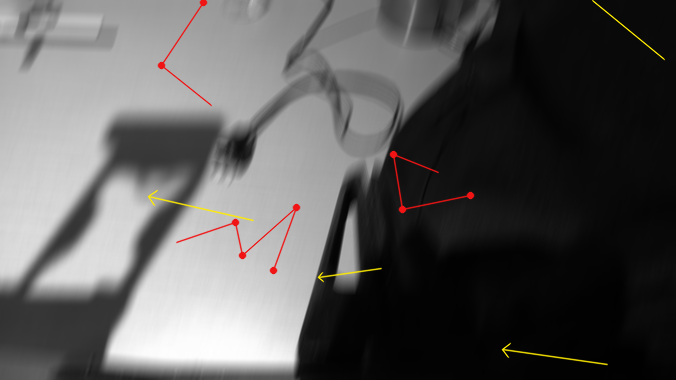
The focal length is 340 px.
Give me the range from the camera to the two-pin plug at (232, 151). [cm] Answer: I'd say 35.0 centimeters.
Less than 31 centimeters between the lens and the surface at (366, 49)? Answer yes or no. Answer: no
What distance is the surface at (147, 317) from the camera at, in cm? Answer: About 29.3 centimeters from the camera.
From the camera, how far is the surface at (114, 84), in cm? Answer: Somewhere near 42.4 centimeters.
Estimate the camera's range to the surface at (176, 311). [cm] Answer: I'd estimate 29.5 centimeters.
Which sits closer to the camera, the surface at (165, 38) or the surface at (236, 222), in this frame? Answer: It's the surface at (236, 222).
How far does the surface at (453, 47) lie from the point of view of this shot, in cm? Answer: 45.5 centimeters from the camera.
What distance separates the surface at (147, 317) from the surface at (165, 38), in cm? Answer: Close to 37.0 centimeters.
